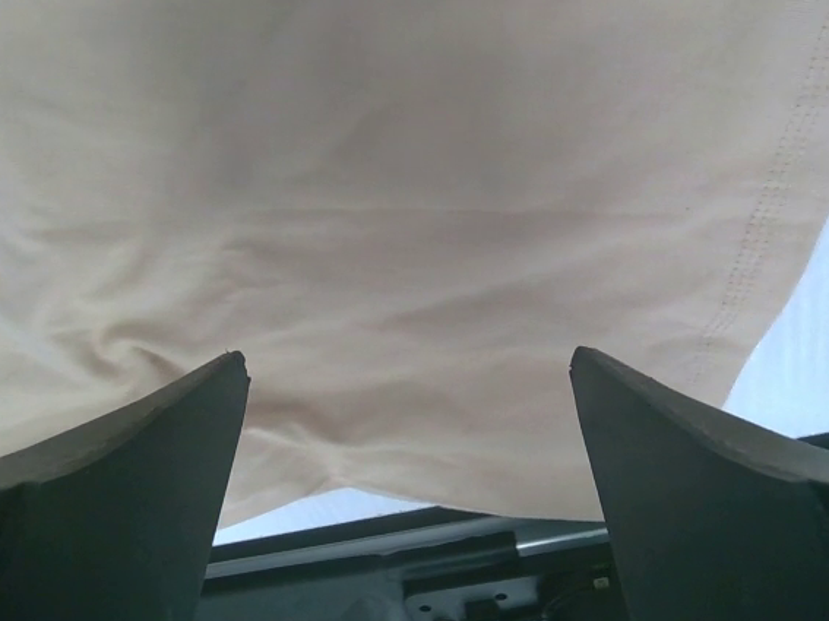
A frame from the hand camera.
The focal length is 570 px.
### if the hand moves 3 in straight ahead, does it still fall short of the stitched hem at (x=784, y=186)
no

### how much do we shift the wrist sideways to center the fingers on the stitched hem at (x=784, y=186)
I'd say 116 mm right.

